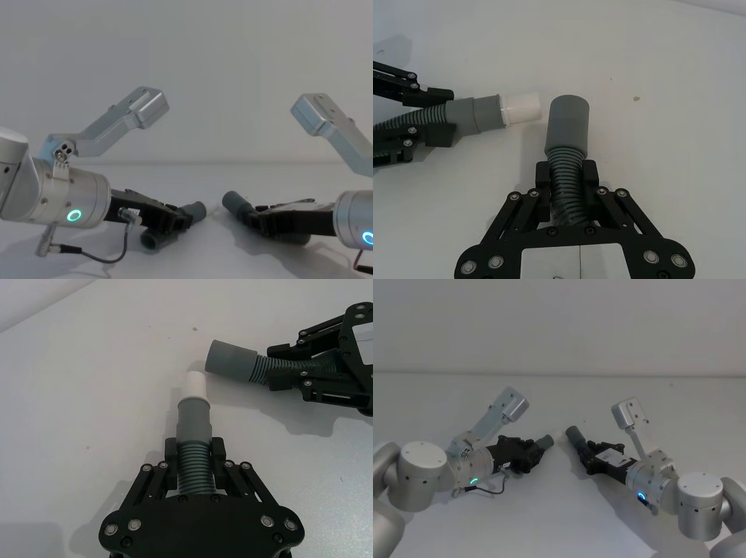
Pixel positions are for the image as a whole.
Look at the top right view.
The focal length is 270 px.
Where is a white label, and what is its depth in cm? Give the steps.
Pixel: (578, 277)
Edge pixels: (520, 273), (628, 273)
Apparent size = 628 - 520 = 108 px
True size ~ 3.9 cm
Depth = focal length * true size / apparent size = 270 * 3.9 / 108 = 9.8 cm
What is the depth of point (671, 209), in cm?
14.3
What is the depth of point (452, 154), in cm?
16.9
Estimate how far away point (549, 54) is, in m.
0.211
